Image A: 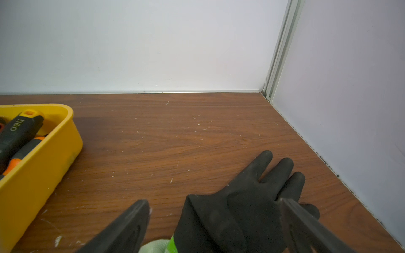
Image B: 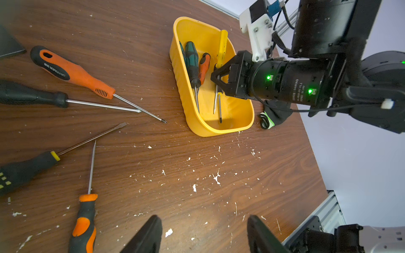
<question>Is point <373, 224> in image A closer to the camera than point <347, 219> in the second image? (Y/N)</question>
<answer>Y</answer>
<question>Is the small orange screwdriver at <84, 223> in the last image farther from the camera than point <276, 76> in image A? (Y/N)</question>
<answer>N</answer>
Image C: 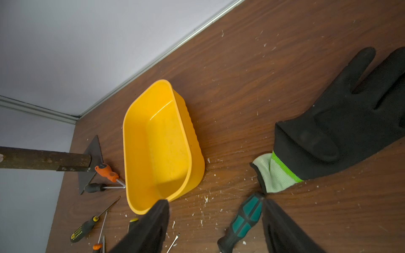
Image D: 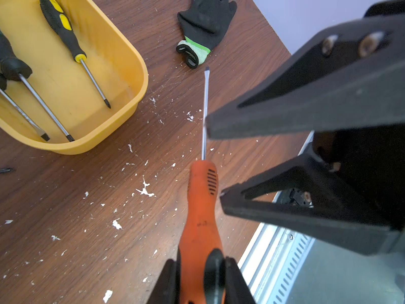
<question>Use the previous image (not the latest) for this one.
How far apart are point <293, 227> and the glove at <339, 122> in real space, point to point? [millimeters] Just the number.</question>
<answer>184</answer>
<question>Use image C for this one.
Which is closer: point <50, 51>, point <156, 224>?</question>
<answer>point <156, 224></answer>
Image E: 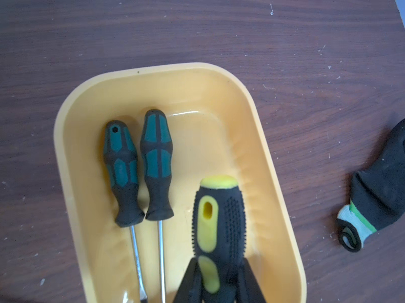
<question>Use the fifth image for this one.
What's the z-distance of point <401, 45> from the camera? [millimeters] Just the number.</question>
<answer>315</answer>
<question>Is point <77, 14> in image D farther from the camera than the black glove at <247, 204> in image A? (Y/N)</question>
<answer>Y</answer>
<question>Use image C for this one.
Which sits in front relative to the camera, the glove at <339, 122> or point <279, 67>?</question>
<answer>glove at <339, 122></answer>
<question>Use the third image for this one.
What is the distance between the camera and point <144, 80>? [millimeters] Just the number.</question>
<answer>510</answer>
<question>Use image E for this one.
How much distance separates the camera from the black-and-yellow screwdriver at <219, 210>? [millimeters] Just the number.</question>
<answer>63</answer>
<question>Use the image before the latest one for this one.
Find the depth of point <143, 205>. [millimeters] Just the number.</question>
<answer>249</answer>
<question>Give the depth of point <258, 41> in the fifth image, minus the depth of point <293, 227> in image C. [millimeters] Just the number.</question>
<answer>189</answer>
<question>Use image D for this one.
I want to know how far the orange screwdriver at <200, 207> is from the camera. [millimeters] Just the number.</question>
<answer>87</answer>
